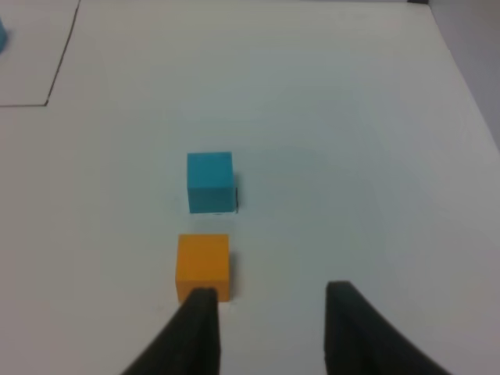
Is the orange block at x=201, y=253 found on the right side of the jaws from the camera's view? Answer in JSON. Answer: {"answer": false}
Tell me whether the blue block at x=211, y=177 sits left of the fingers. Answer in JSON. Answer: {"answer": true}
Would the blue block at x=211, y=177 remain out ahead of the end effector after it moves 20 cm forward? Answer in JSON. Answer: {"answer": true}
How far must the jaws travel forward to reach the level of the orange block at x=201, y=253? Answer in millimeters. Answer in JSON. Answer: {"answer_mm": 216}
